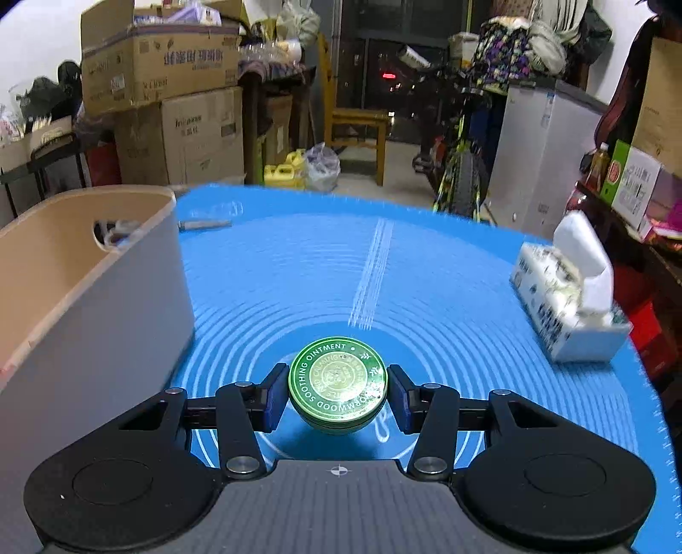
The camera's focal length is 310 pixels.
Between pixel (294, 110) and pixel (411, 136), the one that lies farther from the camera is pixel (411, 136).
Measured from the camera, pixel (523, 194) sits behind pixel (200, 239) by 831 millimeters.
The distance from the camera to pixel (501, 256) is 378 millimeters.
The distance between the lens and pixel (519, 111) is 1198 millimeters.
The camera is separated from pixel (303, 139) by 1669 millimeters.
